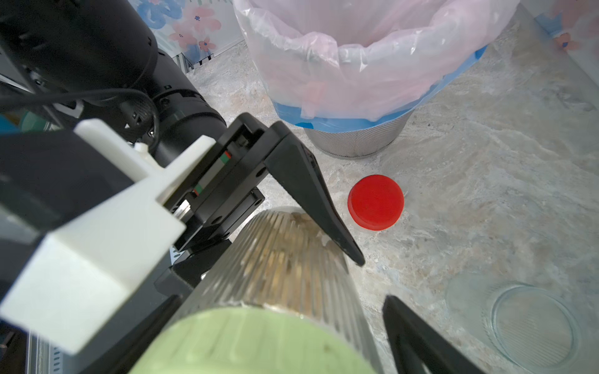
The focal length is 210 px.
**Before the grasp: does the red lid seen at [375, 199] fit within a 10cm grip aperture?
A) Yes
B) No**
A

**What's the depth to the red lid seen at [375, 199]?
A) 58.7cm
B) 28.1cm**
B

